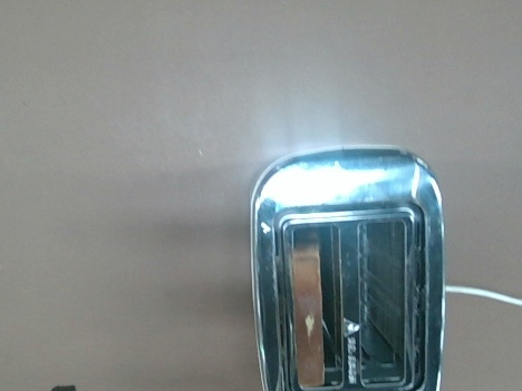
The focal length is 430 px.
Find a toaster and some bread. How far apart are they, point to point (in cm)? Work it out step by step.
Toaster: pixel (346, 174), depth ≈ 33.3 cm
Bread: pixel (307, 306), depth ≈ 31.2 cm
Offset in the image plane ≈ 10.5 cm
Depth offset = 33.3 - 31.2 = 2.1 cm
Straight-line distance = sqrt(offset in the image plane^2 + depth offset^2) = sqrt(10.5^2 + 2.1^2) = 10.7 cm
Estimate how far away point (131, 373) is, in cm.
56.2
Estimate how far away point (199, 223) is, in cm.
52.6
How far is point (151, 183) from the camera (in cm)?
51.9
